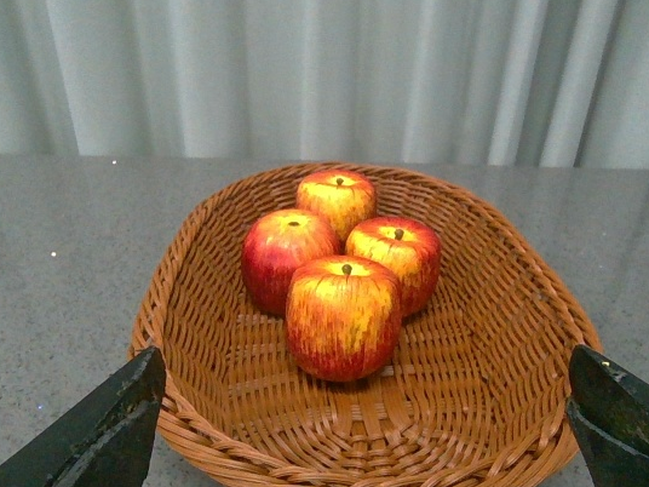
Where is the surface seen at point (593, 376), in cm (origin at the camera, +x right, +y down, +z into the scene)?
(5.0, 2.5, 8.9)

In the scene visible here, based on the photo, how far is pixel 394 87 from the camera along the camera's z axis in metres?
0.644

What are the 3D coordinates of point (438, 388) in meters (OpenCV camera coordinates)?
(0.067, 0.084, 0.281)

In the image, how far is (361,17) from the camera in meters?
0.614

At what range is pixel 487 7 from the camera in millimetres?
600

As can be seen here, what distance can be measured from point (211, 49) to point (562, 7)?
0.439m

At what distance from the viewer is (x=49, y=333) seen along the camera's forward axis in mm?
333

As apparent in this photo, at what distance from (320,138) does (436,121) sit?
15.8cm

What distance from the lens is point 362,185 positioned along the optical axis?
1.292 ft

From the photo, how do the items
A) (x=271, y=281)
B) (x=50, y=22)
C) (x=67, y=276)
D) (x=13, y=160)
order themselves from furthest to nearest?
(x=13, y=160) > (x=50, y=22) > (x=67, y=276) > (x=271, y=281)

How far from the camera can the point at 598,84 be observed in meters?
0.646

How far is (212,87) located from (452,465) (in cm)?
55.4

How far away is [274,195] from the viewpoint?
433 mm

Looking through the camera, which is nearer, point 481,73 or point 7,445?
point 7,445

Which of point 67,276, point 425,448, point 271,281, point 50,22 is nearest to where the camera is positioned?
point 425,448

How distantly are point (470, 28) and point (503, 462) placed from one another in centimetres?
57.5

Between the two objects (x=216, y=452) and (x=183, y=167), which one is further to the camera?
(x=183, y=167)

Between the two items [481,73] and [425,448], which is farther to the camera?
[481,73]

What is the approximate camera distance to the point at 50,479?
0.206ft

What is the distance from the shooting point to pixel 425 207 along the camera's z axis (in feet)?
1.386

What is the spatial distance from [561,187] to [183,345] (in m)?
0.522

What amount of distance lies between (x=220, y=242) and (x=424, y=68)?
0.383 metres

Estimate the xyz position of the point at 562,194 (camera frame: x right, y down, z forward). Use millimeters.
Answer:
(284, -58, 581)
